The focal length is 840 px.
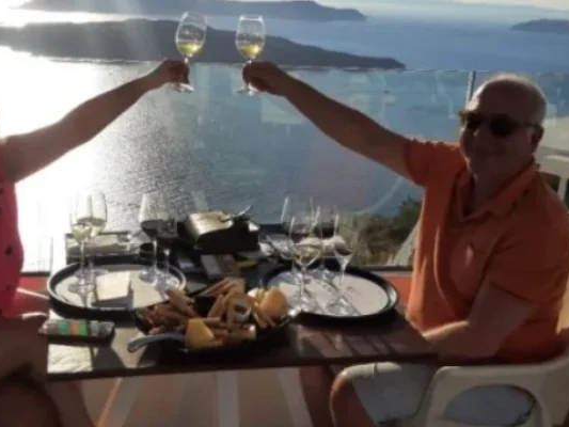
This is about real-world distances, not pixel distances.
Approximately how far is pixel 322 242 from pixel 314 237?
0.10ft

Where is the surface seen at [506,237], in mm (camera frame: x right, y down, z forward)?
(527, 57, 2059)

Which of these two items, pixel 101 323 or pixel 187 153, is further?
pixel 187 153

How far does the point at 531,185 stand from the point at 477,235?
0.57 ft

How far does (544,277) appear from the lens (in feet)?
6.68

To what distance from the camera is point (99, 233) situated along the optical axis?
2188 millimetres

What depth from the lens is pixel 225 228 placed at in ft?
7.24

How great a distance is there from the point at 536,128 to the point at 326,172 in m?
1.11

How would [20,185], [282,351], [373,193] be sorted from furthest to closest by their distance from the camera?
[373,193], [20,185], [282,351]

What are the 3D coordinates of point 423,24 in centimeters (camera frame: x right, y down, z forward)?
(53, -72, 326)

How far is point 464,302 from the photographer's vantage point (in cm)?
220

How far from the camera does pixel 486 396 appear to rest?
7.01ft

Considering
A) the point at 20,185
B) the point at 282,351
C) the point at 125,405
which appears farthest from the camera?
the point at 20,185

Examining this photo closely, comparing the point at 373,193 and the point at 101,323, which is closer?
the point at 101,323

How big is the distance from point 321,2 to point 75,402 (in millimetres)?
1667

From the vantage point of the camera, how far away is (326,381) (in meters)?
2.47

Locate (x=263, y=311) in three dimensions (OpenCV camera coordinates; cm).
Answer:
(-5, 21, 179)

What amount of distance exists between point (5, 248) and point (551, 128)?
230 cm

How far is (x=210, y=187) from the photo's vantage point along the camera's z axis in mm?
3043

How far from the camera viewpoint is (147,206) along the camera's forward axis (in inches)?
89.6

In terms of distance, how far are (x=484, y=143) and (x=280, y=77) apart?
66 cm

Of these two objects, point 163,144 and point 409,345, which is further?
point 163,144

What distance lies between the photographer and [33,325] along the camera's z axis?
2.00 metres
